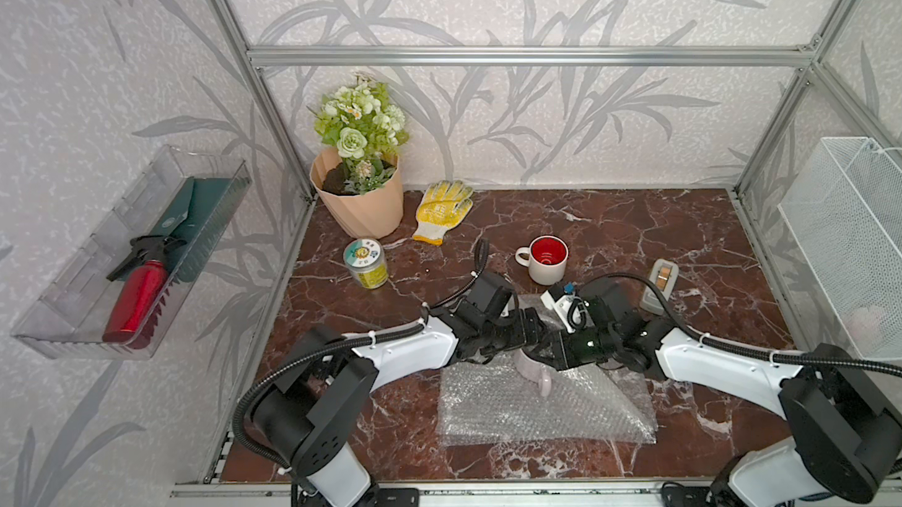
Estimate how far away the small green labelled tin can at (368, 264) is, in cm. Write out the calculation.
Edge pixels: (355, 239), (380, 288)
Actual size ~ 12.1 cm
Size in pixels = sqrt((380 - 355)**2 + (288 - 239)**2) = 55 px
Focal length ~ 460 px
Distance from the camera = focal length * actual size / size in pixels = 460 * 12.1 / 55 = 101.2 cm
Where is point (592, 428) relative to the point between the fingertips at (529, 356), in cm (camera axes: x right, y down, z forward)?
11.3, 12.8, -0.8
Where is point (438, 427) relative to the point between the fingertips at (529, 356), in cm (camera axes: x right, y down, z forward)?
-16.8, 12.9, -0.1
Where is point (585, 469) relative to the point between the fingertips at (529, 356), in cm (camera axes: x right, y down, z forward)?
9.5, 18.7, -3.7
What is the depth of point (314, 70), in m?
1.00
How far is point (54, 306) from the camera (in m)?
0.57
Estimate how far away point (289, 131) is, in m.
1.11
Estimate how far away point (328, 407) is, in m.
0.46
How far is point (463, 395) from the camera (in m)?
0.86
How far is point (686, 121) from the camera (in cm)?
111.8
